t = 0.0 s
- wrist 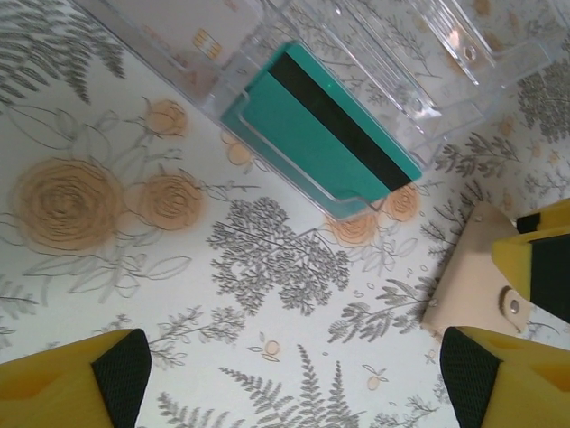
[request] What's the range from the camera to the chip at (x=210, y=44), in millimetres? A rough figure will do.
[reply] 150 millimeters
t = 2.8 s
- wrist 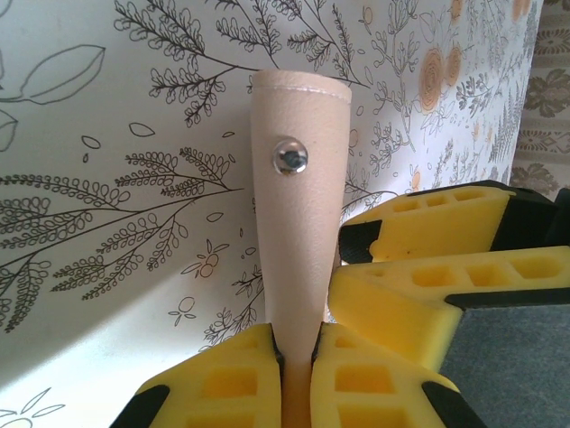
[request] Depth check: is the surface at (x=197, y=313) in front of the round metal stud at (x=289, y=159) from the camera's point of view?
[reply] no
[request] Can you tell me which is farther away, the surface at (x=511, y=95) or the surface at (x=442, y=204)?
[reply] the surface at (x=511, y=95)
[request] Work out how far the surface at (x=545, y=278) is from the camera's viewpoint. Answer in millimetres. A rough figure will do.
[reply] 79 millimeters
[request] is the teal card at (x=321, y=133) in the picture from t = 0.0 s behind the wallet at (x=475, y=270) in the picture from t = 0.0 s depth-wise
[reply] no
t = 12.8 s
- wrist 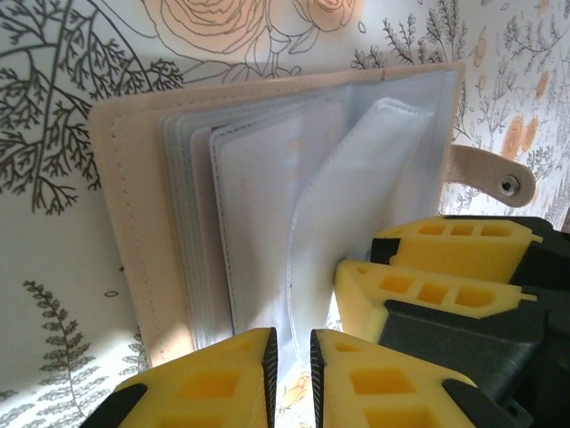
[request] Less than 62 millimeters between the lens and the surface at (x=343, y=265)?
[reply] no
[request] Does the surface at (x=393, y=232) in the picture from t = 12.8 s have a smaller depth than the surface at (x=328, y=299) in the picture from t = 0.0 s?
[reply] yes
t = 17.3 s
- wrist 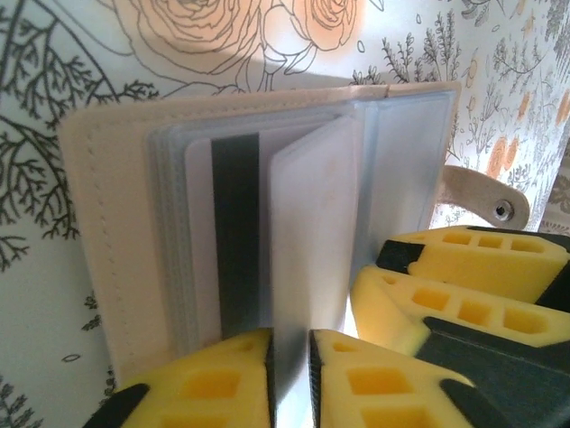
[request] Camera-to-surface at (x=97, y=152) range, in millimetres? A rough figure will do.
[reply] 63 millimeters
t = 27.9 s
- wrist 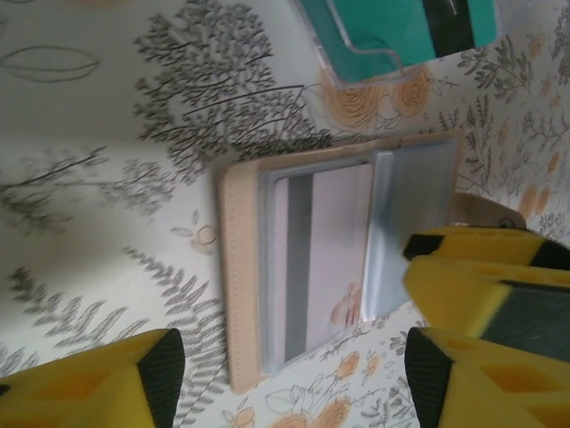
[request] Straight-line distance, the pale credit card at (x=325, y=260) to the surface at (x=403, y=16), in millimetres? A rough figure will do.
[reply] 98 millimeters
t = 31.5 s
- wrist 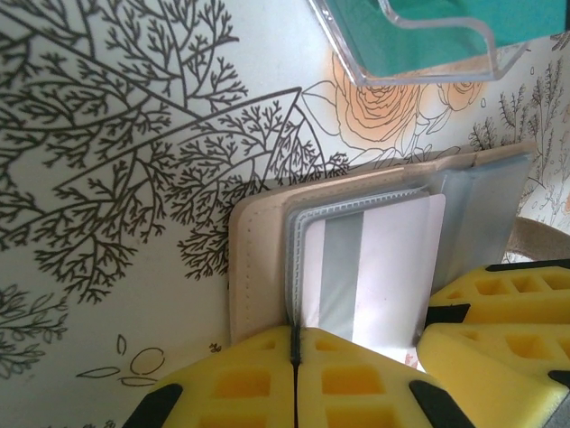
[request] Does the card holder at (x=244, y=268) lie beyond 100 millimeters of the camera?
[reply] no
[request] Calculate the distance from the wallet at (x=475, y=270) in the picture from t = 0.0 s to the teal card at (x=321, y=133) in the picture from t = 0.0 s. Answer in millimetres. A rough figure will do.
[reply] 158 millimeters
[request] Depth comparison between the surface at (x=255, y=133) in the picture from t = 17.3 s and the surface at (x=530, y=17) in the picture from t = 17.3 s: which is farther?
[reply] the surface at (x=530, y=17) in the picture from t = 17.3 s
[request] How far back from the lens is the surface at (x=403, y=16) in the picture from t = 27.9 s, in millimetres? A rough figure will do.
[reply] 114 millimeters
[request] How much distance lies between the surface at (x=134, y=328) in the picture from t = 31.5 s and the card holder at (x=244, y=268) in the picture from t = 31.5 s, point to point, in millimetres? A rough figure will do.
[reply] 26 millimeters
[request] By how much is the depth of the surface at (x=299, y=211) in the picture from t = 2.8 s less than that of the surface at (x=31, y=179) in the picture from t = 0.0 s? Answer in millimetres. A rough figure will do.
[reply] 73 millimeters
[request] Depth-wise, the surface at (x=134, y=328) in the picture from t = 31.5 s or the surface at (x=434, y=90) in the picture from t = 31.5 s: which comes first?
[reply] the surface at (x=134, y=328) in the picture from t = 31.5 s
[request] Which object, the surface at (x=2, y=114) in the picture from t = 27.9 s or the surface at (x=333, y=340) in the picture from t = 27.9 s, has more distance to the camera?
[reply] the surface at (x=333, y=340) in the picture from t = 27.9 s
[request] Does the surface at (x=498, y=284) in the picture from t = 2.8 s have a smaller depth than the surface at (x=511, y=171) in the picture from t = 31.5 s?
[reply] yes
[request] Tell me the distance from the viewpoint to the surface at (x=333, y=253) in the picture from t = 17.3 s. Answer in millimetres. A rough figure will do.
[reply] 112 millimeters
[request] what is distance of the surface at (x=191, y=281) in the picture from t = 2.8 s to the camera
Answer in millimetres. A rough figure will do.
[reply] 117 millimeters
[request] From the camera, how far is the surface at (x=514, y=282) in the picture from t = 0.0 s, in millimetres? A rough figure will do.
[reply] 206 millimeters
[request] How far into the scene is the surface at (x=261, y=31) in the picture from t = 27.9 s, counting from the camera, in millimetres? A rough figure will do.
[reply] 120 millimeters
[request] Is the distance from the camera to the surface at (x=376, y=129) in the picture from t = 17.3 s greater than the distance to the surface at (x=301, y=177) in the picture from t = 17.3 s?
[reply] yes
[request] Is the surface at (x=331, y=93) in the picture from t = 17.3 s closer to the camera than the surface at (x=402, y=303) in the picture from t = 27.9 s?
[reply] yes
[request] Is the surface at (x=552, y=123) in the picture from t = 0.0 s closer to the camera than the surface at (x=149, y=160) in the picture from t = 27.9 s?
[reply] no
